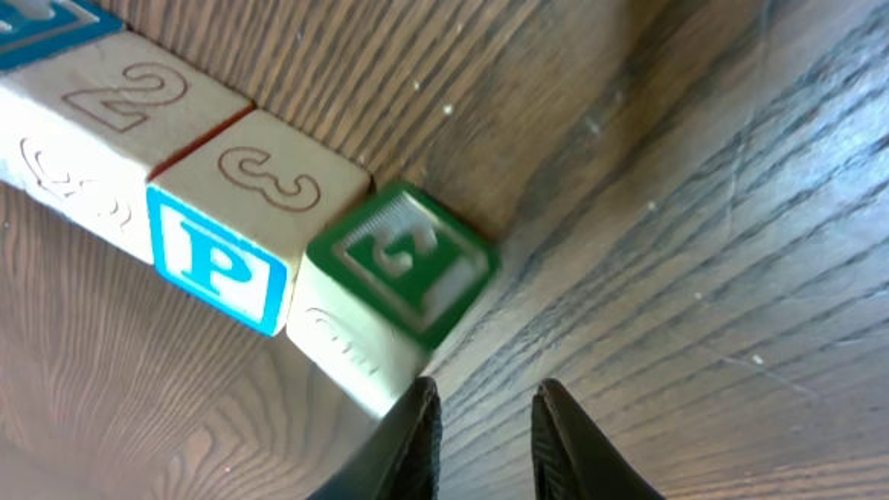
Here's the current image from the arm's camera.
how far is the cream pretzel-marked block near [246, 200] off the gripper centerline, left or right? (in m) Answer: The lateral offset of the cream pretzel-marked block near [246, 200] from the gripper fingertips is 0.046 metres to the left.
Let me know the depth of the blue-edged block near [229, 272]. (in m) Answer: The camera is separated from the blue-edged block near [229, 272] by 0.099 metres.
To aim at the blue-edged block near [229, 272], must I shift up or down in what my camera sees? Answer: Aiming the end effector at the blue-edged block near [229, 272] requires, in the camera image, a move up.
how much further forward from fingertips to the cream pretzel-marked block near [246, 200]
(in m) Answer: Only counting the approach direction, the cream pretzel-marked block near [246, 200] is forward of the fingertip plane by 0.016 metres.
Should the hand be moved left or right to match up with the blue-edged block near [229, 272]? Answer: To grasp the blue-edged block near [229, 272], the jaws have to slide left.
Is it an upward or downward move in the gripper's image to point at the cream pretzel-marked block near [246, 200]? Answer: Seen from the hand camera, aiming at the cream pretzel-marked block near [246, 200] calls for a shift up.
